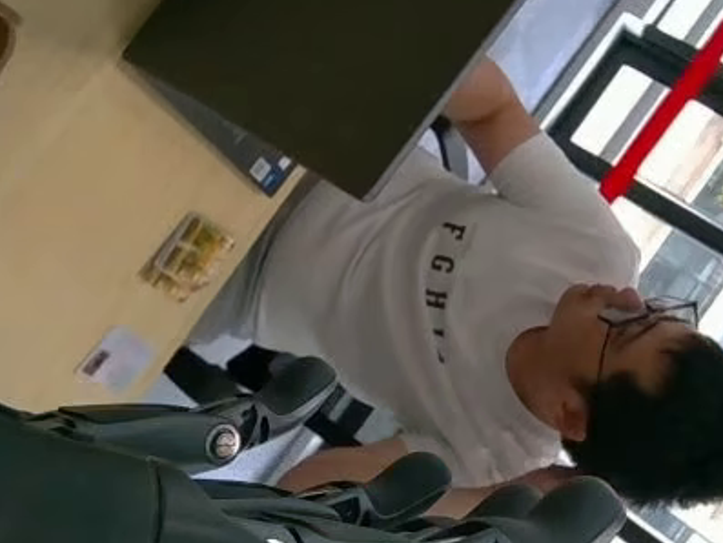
seated person (x, y) ... x=490, y=312
